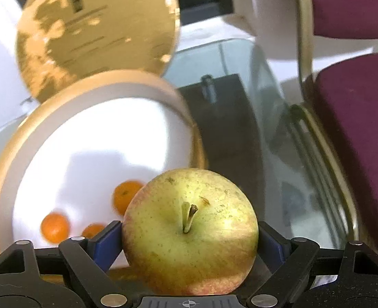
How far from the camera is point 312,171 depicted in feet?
1.08

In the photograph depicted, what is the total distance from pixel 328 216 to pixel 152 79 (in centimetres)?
30.9

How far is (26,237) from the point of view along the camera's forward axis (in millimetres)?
334

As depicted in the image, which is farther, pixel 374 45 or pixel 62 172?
pixel 374 45

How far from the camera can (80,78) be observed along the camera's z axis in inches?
17.50

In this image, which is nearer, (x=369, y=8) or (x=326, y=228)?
(x=326, y=228)

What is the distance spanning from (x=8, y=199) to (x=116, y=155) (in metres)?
0.23

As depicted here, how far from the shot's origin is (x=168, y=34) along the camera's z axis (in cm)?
40.8

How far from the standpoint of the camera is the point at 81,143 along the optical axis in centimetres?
41.0

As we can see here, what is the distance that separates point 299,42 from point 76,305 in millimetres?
483

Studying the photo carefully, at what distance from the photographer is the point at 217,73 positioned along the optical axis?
48.7 cm

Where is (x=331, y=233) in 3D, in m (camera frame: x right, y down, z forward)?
(0.180, 0.097, 0.275)

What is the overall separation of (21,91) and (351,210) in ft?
2.36

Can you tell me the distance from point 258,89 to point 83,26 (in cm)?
35.0

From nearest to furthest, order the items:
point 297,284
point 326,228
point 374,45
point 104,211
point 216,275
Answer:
point 297,284 → point 216,275 → point 326,228 → point 104,211 → point 374,45

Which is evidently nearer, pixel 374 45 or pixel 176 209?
pixel 176 209

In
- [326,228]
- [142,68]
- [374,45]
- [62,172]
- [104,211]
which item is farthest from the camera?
[374,45]

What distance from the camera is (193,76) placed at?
493mm

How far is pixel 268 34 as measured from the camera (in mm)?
496

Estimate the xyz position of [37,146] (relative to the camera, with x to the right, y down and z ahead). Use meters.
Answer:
(-0.293, -0.018, 0.434)

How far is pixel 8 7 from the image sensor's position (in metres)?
0.40

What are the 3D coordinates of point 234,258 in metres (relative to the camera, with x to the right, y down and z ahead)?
(0.020, 0.046, 0.105)

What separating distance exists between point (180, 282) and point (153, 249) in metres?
0.02
